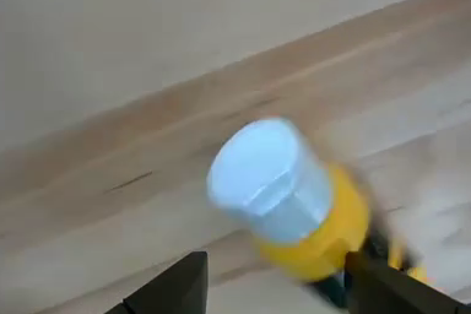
For a student exercise: find the displacement, in the gripper frame, from the fingertips to the white cap located at <290, 206>. Tell me briefly. You'd move 0.2 centimeters right, 1.9 centimeters up and 0.3 centimeters back.
